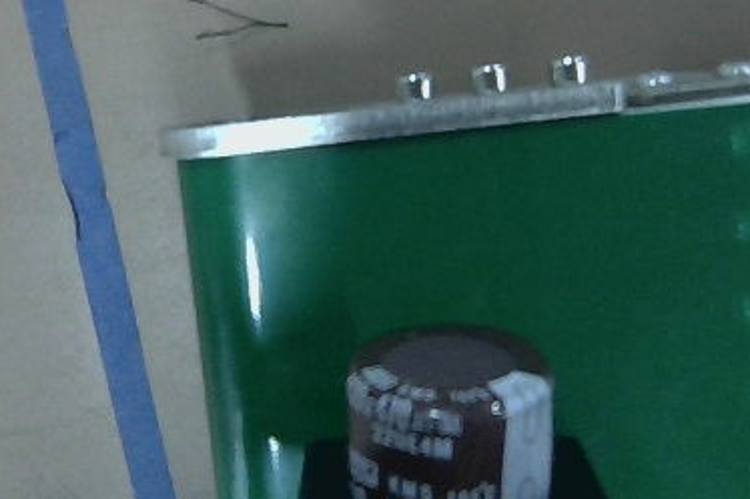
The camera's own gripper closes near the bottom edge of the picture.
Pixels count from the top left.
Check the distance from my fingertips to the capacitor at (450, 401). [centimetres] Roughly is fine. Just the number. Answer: 4
